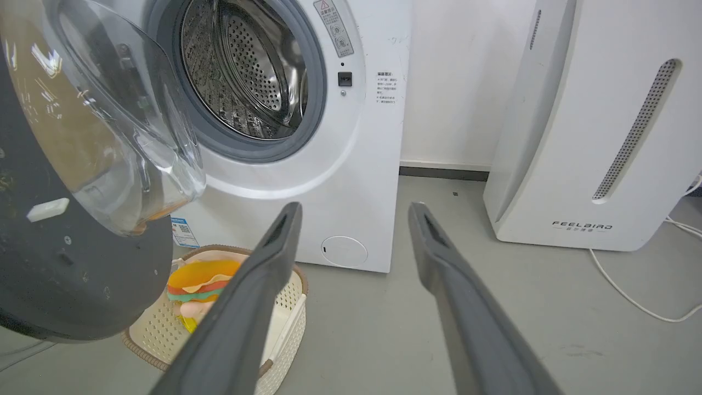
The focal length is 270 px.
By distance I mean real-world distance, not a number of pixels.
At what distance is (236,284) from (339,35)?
42.2cm

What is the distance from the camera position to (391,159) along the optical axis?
1.601 ft

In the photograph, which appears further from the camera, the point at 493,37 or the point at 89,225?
the point at 493,37

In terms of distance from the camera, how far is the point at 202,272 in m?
0.54

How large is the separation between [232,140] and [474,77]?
735 mm

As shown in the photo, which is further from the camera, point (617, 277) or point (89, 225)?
point (617, 277)

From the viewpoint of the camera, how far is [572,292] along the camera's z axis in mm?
639

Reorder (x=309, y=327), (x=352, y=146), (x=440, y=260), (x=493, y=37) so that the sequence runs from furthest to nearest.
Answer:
(x=493, y=37), (x=309, y=327), (x=352, y=146), (x=440, y=260)

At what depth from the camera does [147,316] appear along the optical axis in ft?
1.61

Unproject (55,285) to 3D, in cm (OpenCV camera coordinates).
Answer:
(-21.5, 6.7, 18.7)

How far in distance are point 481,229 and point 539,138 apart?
1.089 feet

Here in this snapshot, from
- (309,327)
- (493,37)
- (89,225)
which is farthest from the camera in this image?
(493,37)

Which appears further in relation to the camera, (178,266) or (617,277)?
(617,277)

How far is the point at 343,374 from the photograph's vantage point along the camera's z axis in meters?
0.52

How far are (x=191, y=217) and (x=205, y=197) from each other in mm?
105

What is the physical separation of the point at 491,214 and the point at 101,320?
0.89m

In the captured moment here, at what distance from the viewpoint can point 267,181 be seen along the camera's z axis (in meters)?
0.59

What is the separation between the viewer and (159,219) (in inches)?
12.57

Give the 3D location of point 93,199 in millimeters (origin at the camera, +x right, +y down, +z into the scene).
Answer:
(-229, 5, 234)

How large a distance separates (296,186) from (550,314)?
0.64 meters

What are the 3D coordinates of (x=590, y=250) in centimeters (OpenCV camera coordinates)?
(68.2, 15.9, 73.4)

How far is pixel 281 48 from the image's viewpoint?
0.78 meters

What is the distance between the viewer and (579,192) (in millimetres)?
624
